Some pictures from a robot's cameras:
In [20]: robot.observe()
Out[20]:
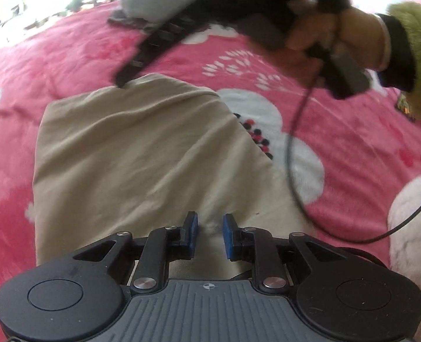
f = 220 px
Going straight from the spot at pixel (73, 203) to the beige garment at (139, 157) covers 7cm.
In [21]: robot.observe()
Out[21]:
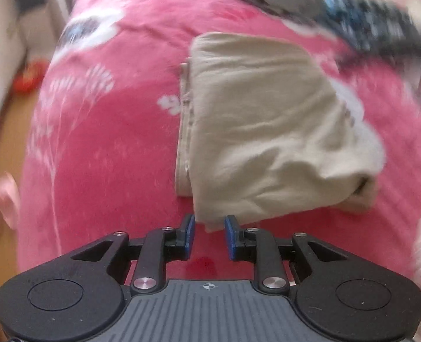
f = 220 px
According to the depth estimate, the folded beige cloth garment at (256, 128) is 20cm from the camera.
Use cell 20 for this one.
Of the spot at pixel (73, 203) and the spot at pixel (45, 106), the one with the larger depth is the spot at pixel (45, 106).
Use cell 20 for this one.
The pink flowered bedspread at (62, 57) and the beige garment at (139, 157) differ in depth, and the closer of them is the beige garment.
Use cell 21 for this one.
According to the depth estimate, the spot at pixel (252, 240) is 10cm from the camera.
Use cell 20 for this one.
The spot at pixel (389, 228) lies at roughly 20cm from the camera.
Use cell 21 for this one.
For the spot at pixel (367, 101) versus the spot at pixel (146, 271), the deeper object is the spot at pixel (367, 101).
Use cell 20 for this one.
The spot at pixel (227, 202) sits 16cm from the camera.
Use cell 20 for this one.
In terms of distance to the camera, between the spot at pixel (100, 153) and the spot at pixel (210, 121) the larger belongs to the spot at pixel (210, 121).
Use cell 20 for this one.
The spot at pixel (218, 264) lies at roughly 14cm from the camera.
